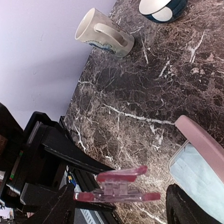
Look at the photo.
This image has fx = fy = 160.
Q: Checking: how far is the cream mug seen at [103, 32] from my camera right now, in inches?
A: roughly 12.1 in
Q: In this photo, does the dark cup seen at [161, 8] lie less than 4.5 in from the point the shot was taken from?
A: no
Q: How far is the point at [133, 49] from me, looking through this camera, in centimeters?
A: roughly 40.1 cm
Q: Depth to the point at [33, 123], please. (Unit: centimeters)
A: roughly 14.9 cm
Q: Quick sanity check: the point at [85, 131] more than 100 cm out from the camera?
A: no
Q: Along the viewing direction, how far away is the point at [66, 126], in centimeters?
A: roughly 65.9 cm
